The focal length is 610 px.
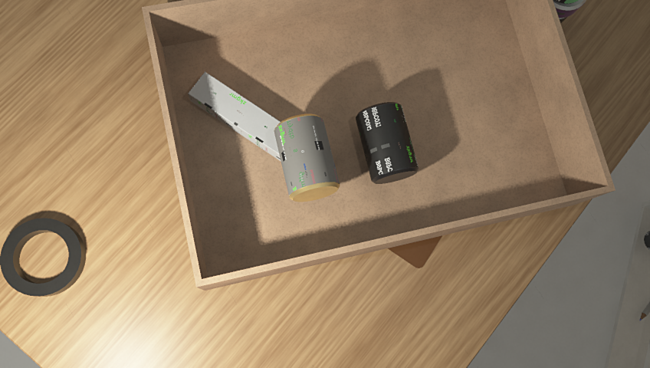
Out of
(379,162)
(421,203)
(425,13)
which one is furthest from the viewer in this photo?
(425,13)

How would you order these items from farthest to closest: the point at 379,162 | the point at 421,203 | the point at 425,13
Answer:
the point at 425,13, the point at 421,203, the point at 379,162

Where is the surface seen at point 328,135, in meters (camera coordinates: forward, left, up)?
(0.972, -0.005, 0.077)

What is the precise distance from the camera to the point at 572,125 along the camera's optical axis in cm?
93.3

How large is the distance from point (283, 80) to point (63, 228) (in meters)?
0.40

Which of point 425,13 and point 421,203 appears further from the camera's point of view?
point 425,13

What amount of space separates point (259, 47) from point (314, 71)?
98 millimetres

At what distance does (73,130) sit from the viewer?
3.077 ft

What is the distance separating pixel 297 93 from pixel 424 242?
309mm

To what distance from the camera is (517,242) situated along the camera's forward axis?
96.8cm

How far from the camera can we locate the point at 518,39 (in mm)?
1038

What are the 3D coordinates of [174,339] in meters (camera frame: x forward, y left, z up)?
(0.889, 0.219, -0.225)

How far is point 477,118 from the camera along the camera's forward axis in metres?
1.00

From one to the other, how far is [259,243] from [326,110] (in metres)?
0.24

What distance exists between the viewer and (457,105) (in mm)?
1004

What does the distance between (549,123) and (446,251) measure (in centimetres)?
27.2

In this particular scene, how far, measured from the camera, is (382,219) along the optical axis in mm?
952

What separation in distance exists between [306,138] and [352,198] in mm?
150

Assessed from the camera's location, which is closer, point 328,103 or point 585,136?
point 585,136

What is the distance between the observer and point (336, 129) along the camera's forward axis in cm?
97.5

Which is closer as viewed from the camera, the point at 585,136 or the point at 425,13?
the point at 585,136

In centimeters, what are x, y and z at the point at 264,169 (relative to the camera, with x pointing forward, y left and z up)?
(95.1, 9.3, 2.2)

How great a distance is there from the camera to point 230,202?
36.82 inches
